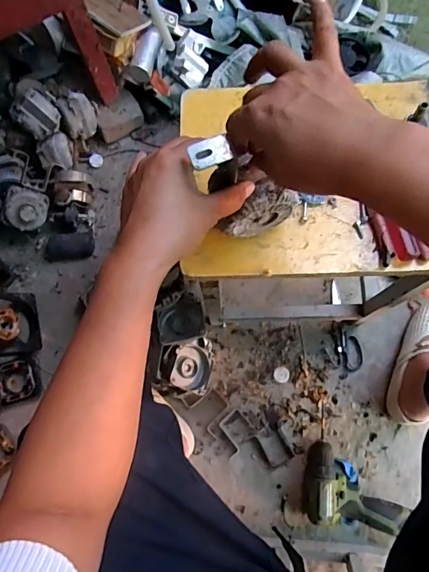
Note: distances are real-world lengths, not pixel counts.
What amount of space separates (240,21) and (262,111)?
817mm

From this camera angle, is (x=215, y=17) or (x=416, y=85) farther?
(x=215, y=17)

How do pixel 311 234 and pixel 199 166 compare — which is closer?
pixel 199 166

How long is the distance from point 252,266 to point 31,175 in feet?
2.21

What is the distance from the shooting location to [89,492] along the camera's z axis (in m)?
0.31

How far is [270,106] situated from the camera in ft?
0.94

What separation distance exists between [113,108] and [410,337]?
79.7cm

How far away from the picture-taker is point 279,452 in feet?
2.67

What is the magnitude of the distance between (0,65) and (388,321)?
3.315 ft

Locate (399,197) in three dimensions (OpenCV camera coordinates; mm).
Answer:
(109, -53, 254)

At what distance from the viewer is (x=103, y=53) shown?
2.779ft

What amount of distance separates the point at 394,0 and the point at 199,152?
1.16m

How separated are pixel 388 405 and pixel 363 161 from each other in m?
0.70

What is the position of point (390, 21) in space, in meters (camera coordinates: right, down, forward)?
(0.448, -0.672, 1.090)

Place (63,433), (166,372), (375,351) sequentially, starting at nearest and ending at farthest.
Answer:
1. (63,433)
2. (166,372)
3. (375,351)

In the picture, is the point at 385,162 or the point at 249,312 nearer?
the point at 385,162

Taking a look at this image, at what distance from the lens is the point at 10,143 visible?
91.9 centimetres

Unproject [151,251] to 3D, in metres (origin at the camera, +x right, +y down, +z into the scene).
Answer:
(-0.048, -0.026, 0.324)

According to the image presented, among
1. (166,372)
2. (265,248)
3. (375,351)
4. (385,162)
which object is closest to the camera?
(385,162)

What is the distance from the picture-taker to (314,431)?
0.82 metres

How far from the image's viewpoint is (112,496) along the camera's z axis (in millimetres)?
327

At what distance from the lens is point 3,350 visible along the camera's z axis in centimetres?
84.9

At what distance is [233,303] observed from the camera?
2.955ft
